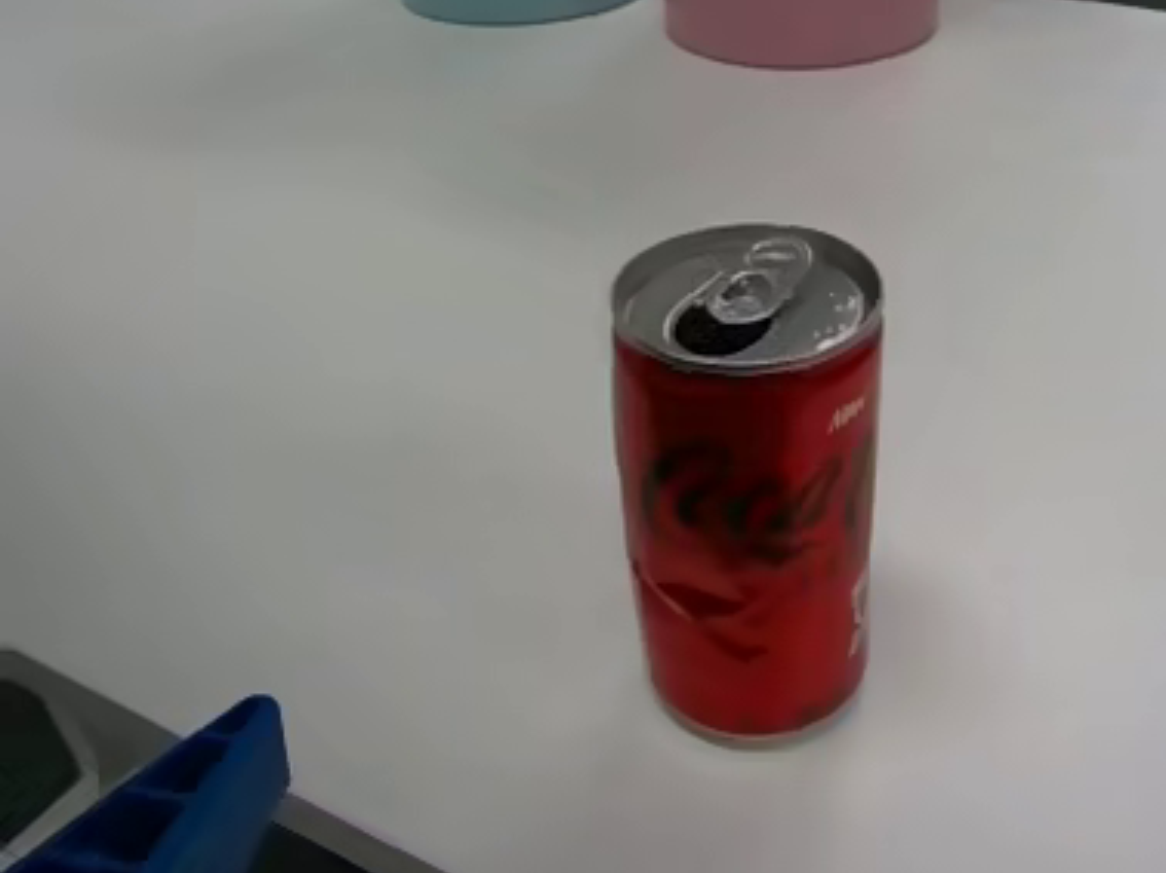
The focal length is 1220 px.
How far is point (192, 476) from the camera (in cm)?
35.5
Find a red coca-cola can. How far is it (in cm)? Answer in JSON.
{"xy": [751, 485], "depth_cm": 22.4}
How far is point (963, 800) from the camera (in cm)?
25.6
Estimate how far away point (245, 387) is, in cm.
39.2
